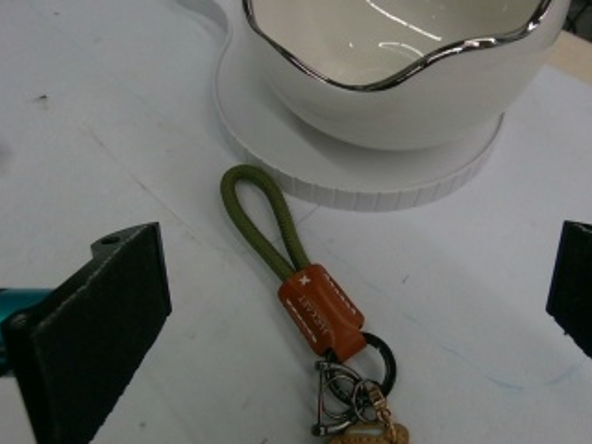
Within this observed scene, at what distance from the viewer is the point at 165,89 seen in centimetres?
24.2

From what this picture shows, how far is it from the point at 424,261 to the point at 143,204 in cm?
13.8

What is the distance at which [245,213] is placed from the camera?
18.9 cm

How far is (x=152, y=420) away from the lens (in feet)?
0.49

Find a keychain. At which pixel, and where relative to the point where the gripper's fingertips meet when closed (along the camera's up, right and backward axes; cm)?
(320,309), offset (-2.8, -0.4, -4.7)

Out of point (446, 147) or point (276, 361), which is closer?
point (276, 361)

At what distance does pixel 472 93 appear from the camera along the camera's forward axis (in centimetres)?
14.4

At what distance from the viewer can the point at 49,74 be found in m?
0.25

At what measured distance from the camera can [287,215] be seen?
189mm

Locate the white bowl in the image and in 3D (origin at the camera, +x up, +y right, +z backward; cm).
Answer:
(394, 56), at (9.6, 5.7, -22.9)

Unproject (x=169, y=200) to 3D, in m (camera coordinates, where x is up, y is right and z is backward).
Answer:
(0.010, -0.062, -0.201)

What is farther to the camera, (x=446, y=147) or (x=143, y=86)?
(x=143, y=86)

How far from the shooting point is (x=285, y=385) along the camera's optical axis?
15.6 cm

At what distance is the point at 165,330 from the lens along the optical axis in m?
0.17

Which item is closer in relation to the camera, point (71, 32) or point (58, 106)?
point (58, 106)

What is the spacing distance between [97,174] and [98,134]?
29 mm

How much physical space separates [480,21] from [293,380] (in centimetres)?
18.5

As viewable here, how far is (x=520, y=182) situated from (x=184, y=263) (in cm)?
17.6

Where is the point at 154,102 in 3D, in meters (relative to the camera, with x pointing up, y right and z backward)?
(0.069, -0.082, -0.237)
